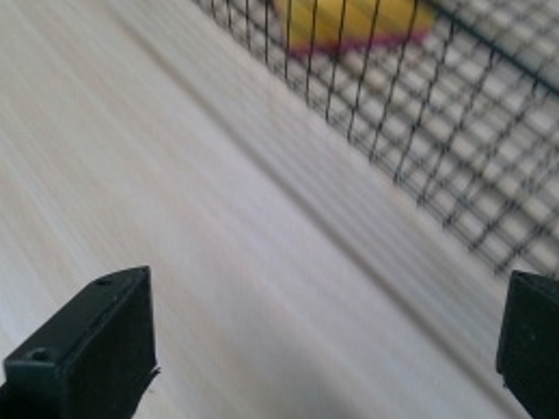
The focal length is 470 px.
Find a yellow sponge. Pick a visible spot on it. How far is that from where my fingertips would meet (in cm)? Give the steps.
Where the fingertips would meet: at (316, 295), depth: about 11.2 cm
Yellow sponge: at (326, 26), depth: about 21.7 cm
Forward = object depth - fingertip depth = 21.7 - 11.2 = 10.5 cm
Right of the fingertips: about 1.4 cm
Down from the fingertips: about -11.7 cm
Distance = sqrt(forward^2 + right^2 + down^2) = sqrt(10.5^2 + 1.4^2 + (-11.7)^2) = 15.8 cm
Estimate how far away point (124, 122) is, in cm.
20.2
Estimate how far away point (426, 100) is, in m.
0.206
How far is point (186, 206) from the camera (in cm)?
18.5
